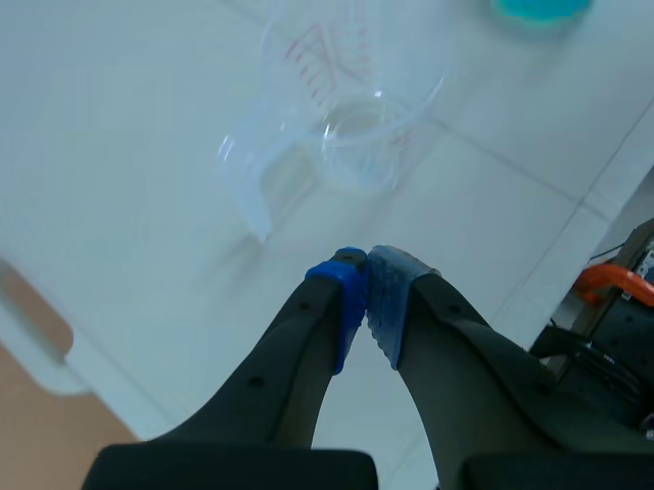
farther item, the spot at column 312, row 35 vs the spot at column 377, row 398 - The spot at column 312, row 35
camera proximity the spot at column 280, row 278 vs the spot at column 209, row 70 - The spot at column 280, row 278
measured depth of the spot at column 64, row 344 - 257 mm
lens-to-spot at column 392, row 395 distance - 225 mm
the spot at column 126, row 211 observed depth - 278 mm
